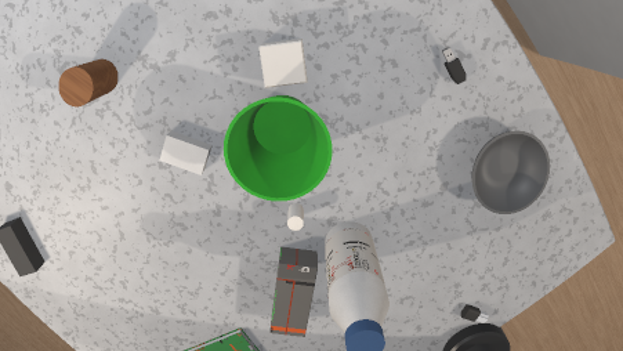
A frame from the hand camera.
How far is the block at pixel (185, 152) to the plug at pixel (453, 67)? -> 262 millimetres
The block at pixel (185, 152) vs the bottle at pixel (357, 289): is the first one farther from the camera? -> yes
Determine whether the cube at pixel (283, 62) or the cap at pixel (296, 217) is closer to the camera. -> the cube
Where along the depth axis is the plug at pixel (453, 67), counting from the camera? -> 396 millimetres
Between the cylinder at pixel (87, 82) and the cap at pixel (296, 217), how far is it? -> 227 millimetres
